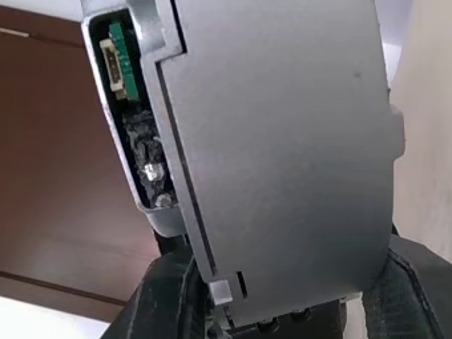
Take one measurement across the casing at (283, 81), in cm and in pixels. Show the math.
True size ≈ 3.3 cm
Endpoints: (153, 111), (383, 59)
Size in the image = √((383 − 153)² + (111 − 59)²) = 236 px
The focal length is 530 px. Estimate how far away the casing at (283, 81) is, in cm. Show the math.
Depth = focal length × true size / size in the image = 530 × 3.3 / 236 = 7.4 cm
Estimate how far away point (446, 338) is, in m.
0.065
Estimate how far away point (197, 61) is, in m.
0.070
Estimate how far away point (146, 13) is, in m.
0.070
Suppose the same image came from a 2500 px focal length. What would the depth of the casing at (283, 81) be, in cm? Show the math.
Depth = focal length × true size / size in the image = 2500 × 3.3 / 236 = 35.0 cm
